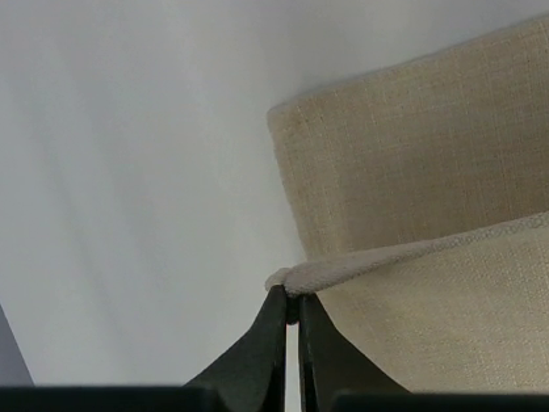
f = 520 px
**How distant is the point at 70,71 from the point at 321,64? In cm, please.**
13.3

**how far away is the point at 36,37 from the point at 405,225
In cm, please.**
20.2

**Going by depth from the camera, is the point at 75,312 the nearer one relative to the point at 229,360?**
No

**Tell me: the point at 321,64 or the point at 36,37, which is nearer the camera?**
point at 321,64

